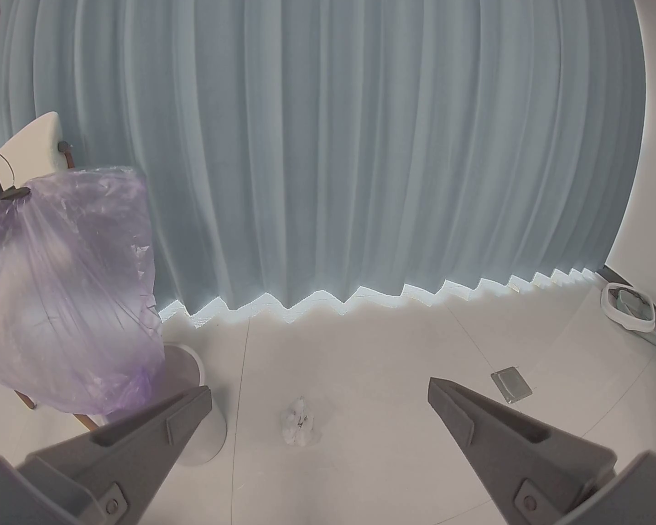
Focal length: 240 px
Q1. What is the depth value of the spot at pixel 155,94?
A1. 19.1 inches.

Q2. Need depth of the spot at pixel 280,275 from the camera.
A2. 31.9 inches.

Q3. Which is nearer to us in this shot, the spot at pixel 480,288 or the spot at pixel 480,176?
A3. The spot at pixel 480,176.

